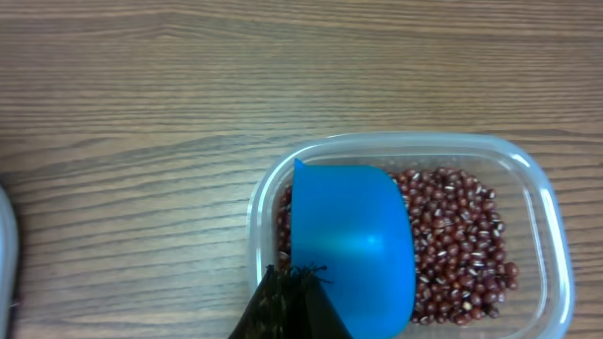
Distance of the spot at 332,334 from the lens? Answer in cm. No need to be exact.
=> 6 cm.
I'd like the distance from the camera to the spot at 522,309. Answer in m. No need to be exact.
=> 0.17 m.
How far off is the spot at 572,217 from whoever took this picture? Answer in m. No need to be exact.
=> 0.24 m.
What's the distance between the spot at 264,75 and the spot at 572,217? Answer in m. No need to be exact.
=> 0.26 m.
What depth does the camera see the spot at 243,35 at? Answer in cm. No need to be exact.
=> 25 cm.
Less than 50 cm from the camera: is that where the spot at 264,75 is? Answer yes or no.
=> Yes.
